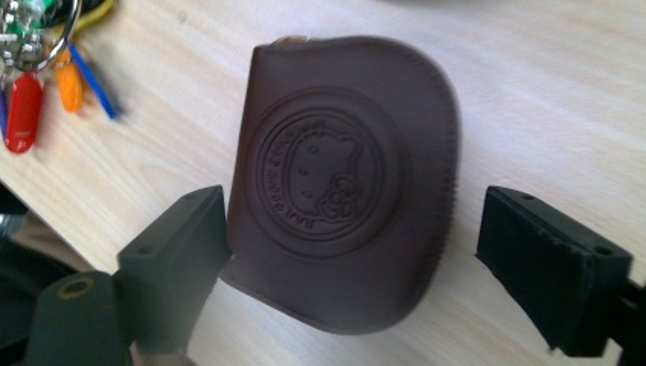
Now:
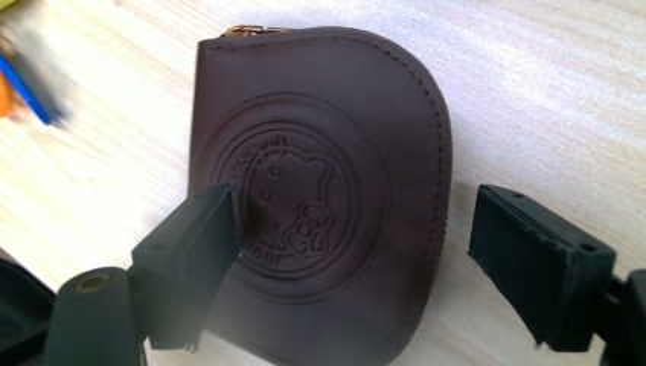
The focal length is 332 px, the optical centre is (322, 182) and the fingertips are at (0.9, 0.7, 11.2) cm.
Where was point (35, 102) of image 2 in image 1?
[104, 100]
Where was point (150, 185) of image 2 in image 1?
[195, 172]
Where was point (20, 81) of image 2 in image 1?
[94, 82]
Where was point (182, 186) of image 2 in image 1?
[222, 172]
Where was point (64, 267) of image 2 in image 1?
[107, 247]
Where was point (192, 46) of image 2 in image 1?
[243, 54]
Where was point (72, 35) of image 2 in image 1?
[141, 46]
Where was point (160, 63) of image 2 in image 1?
[215, 68]
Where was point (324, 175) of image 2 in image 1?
[354, 152]
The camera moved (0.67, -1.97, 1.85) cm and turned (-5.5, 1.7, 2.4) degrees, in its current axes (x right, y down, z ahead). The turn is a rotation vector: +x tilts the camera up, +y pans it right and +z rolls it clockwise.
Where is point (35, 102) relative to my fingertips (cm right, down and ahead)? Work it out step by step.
Same point in image 1: (104, 100)
Lens distortion: small
Corrected for the turn = (104, 100) rotated by (5.5, -1.7, -2.4) degrees = (79, 73)
Shift in x = 79 - 35 = 44 px
Pixels from centre = 79 - 322 = -243 px
Depth = (focal length · move right - pixels from centre · move ahead) / shift = (332 · 0.67 - (-243) · 1.85) / 44 = (222.44 - (-449.55)) / 44 = 671.99 / 44 = 15.3 cm
Right of the camera = (x - centre x) · depth / focal length = (35 - 322) · 15.3 / 332 = -13.2 cm
Down from the camera = (y - centre y) · depth / focal length = (102 - 182) · 15.3 / 332 = -3.7 cm
From the fingertips = (right, down, depth) - fingertips = (-13.2, -3.7, 15.3) - (0.9, 0.7, 11.2) = (-14.1, -4.4, 4.1) cm
Would the fingertips close on that exact spot? no
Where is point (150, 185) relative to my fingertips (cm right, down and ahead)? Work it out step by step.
Same point in image 1: (195, 172)
Lens distortion: small
Corrected for the turn = (195, 172) rotated by (5.5, -1.7, -2.4) degrees = (182, 145)
Shift in y = 145 - 185 = -40 px
Pixels from centre = 145 - 182 = -37 px
Depth = (focal length · move down - pixels from centre · move ahead) / shift = (332 · (-1.97) - (-37) · 1.85) / (-40) = (-654.04 - (-68.45)) / (-40) = -585.59 / (-40) = 14.6 cm
Right of the camera = (x - centre x) · depth / focal length = (150 - 322) · 14.6 / 332 = -7.6 cm
Down from the camera = (y - centre y) · depth / focal length = (185 - 182) · 14.6 / 332 = 0.1 cm
From the fingertips = (right, down, depth) - fingertips = (-7.6, 0.1, 14.6) - (0.9, 0.7, 11.2) = (-8.5, -0.6, 3.4) cm
Would the fingertips close on that exact spot? no
